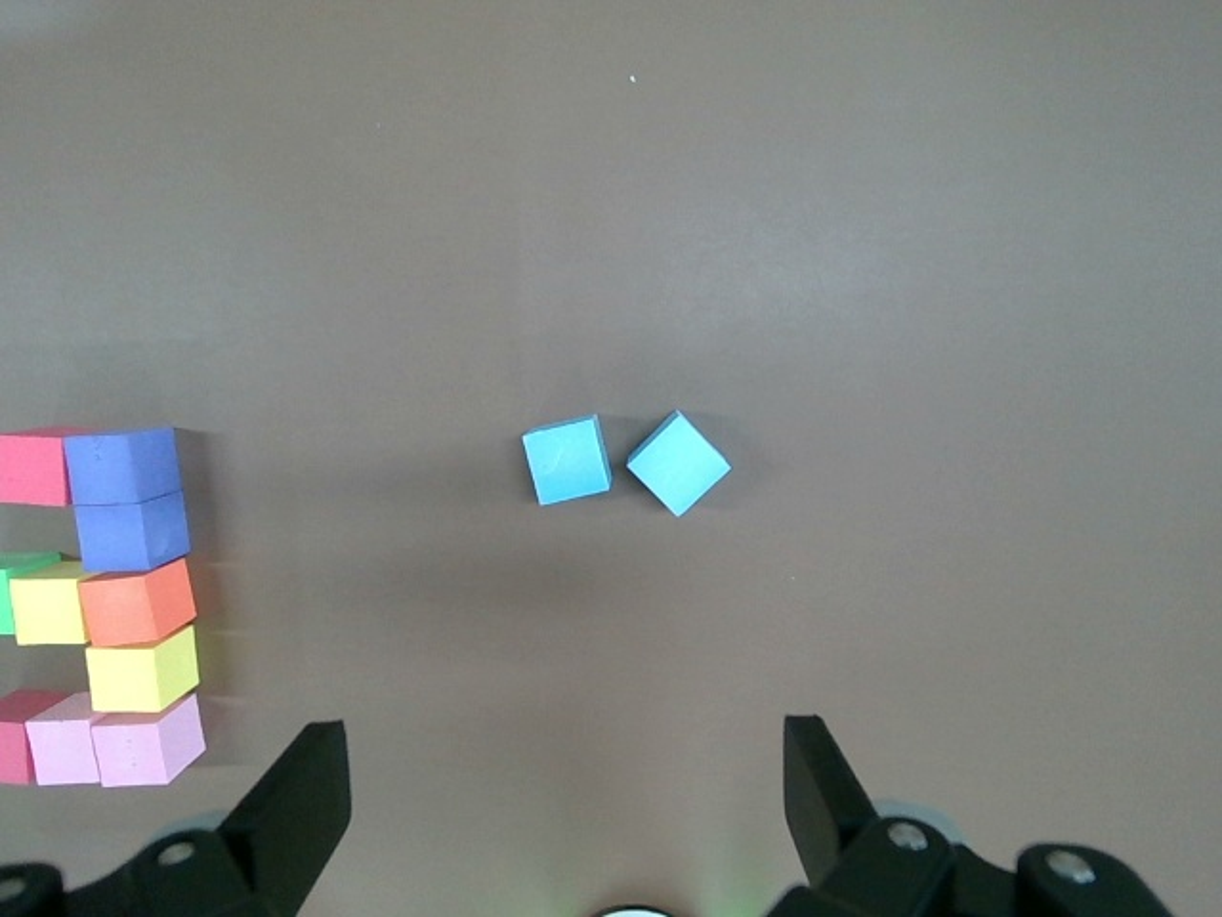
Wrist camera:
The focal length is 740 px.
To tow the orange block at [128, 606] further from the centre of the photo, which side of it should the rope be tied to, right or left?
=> left
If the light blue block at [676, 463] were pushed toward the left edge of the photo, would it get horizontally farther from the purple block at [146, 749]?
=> no
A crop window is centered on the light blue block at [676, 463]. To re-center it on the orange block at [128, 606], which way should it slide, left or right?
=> left
